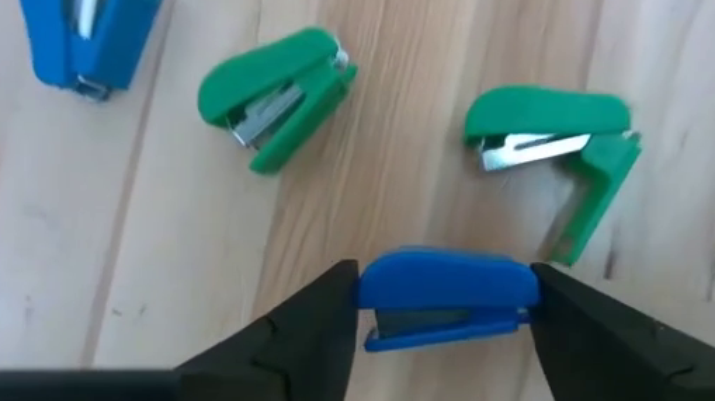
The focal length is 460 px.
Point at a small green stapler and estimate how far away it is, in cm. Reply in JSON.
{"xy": [274, 90], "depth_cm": 11.6}
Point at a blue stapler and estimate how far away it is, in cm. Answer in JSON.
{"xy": [89, 17], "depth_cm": 12.1}
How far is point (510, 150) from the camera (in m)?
0.110
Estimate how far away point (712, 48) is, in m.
0.120
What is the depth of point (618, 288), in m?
0.121
